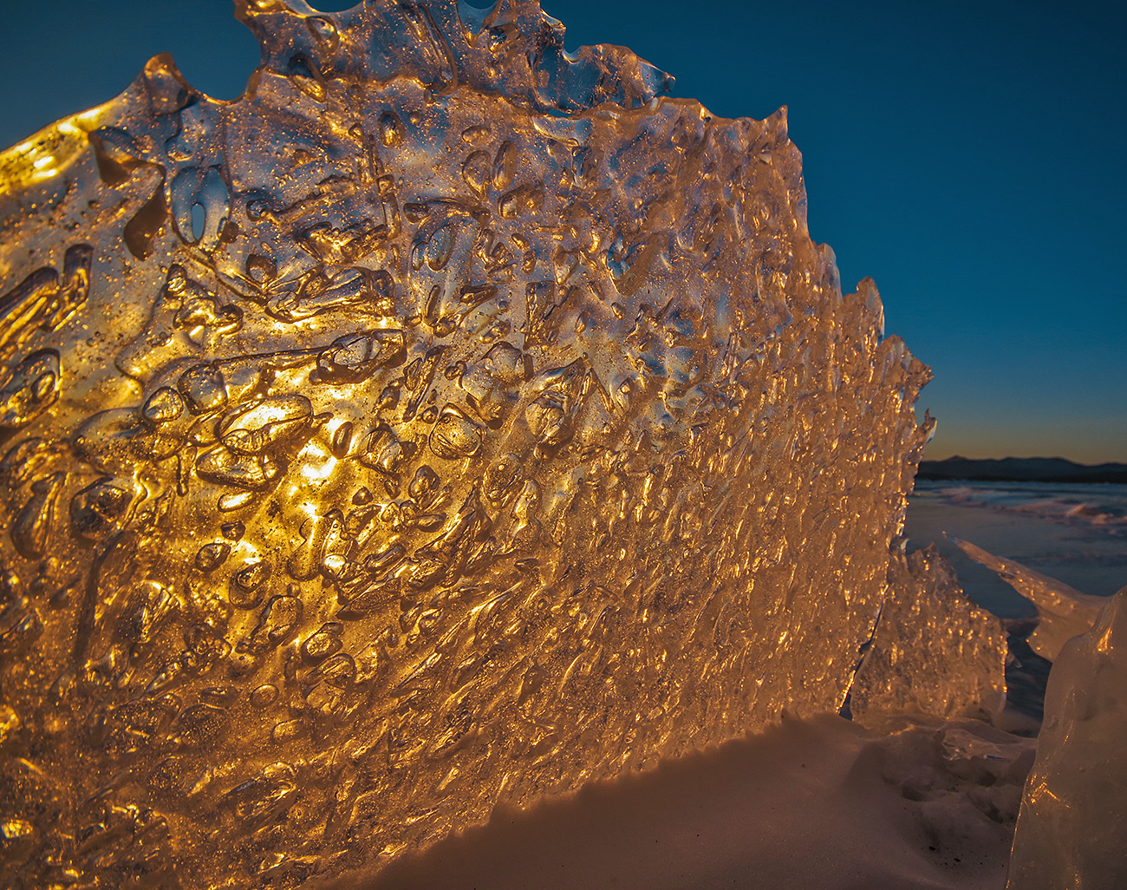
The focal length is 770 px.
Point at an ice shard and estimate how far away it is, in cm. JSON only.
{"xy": [928, 648], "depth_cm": 135.9}
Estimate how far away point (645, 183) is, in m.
0.871
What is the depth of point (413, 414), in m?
0.744
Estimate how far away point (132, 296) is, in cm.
63.1
